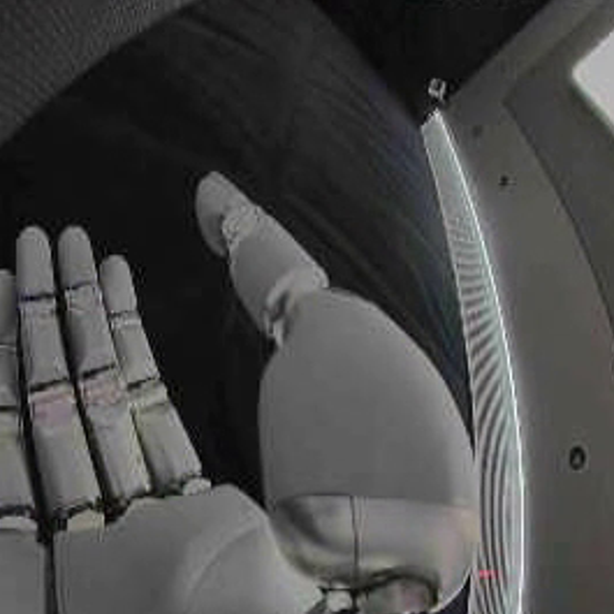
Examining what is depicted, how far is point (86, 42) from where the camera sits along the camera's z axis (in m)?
0.24

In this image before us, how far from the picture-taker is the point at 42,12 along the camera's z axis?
0.472 feet

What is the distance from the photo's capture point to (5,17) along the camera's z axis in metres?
0.11

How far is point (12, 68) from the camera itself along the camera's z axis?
14.4cm

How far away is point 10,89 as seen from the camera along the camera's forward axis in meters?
0.15
